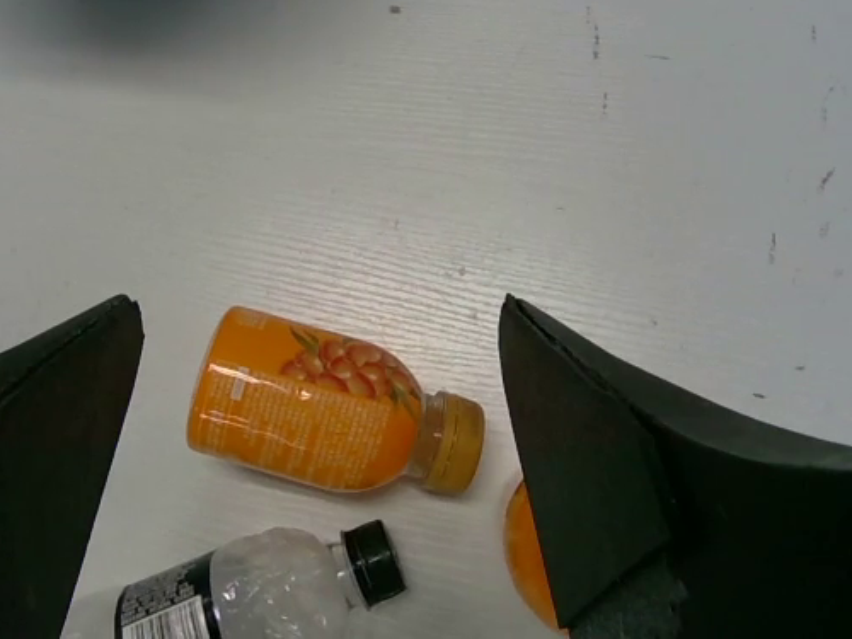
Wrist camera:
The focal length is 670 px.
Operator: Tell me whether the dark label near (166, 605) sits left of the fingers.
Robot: Yes
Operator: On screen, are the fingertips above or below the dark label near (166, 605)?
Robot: Above
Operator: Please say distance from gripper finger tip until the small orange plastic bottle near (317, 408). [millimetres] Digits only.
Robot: 115
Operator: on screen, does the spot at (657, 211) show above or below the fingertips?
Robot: Above
